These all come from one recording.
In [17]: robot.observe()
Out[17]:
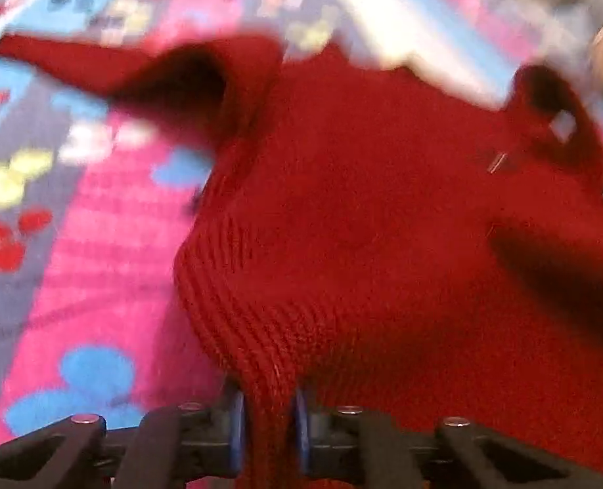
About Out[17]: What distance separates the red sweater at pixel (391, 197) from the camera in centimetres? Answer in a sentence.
From where the picture was taken, the red sweater at pixel (391, 197) is about 37.2 centimeters away.
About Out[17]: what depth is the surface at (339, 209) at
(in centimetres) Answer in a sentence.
The camera sees the surface at (339, 209) at a depth of 34.0 centimeters.
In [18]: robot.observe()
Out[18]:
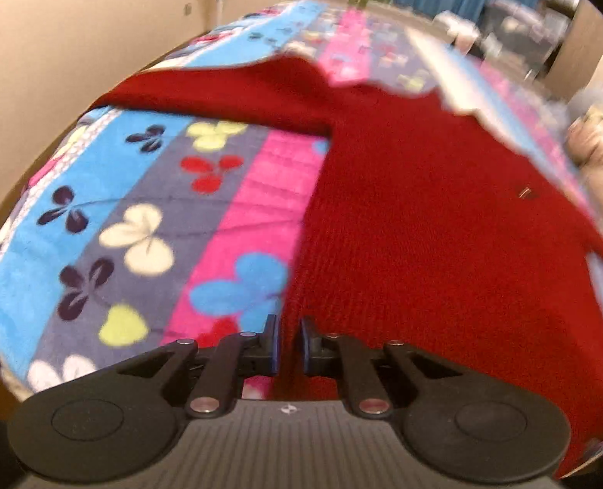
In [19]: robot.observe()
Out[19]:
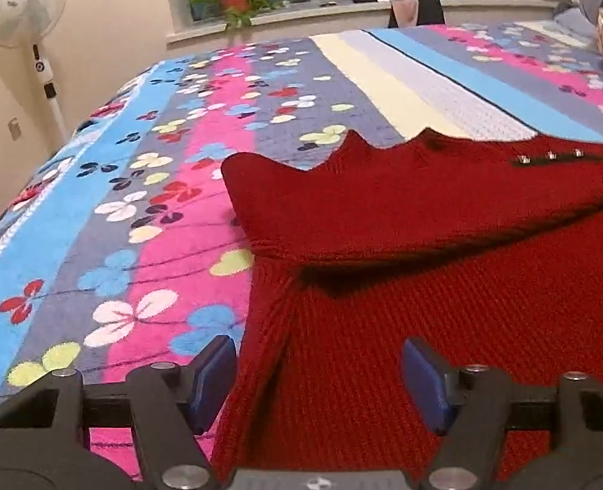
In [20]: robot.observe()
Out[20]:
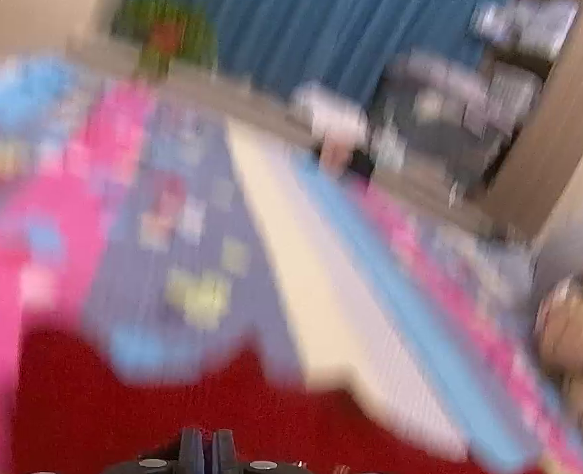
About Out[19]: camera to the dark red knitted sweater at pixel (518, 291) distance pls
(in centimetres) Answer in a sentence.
By my estimate, the dark red knitted sweater at pixel (518, 291) is 30.0 centimeters from the camera.
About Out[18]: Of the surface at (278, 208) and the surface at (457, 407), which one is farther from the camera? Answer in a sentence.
Of the surface at (457, 407) and the surface at (278, 208), the more distant from the viewpoint is the surface at (278, 208).
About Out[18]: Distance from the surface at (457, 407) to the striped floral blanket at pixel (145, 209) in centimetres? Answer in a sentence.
Between the striped floral blanket at pixel (145, 209) and the surface at (457, 407), the distance is 25.3 centimeters.
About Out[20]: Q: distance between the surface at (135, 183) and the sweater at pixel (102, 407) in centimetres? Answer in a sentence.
From the surface at (135, 183) to the sweater at pixel (102, 407) it is 44.6 centimeters.
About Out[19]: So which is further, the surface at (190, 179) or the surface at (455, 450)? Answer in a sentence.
Of the surface at (190, 179) and the surface at (455, 450), the camera is farther from the surface at (190, 179).
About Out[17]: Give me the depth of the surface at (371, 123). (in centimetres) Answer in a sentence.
The z-distance from the camera to the surface at (371, 123) is 45.4 centimeters.
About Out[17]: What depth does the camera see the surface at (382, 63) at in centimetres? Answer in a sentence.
The surface at (382, 63) lies at roughly 69.0 centimeters from the camera.
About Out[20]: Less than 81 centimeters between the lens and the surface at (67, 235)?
yep
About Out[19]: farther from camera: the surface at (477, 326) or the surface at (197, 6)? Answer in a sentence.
Of the surface at (477, 326) and the surface at (197, 6), the one with the larger depth is the surface at (197, 6).
